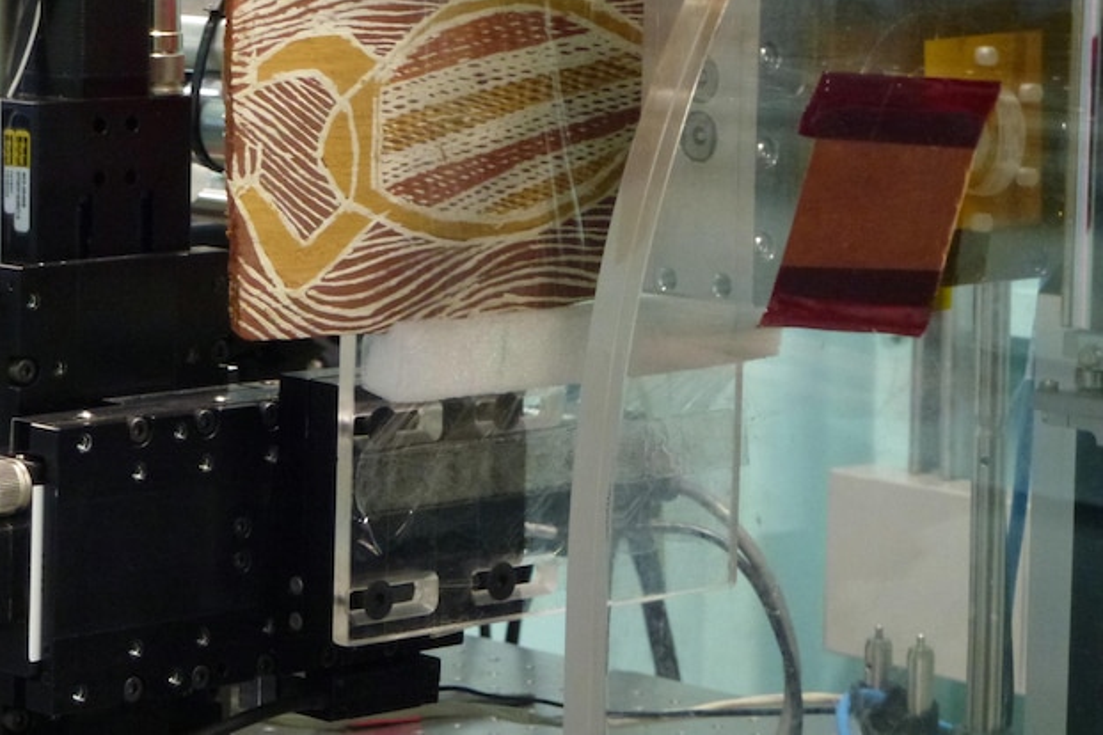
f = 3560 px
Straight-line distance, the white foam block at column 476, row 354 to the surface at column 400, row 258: 0.06 m.
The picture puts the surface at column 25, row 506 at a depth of 1.41 m.
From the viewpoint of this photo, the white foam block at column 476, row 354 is 1.47 m away.
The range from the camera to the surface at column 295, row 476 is 1.48 m.
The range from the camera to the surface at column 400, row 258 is 1.44 m.
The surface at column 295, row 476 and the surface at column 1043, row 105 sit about 0.36 m from each other.
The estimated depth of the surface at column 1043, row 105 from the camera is 1.31 m.
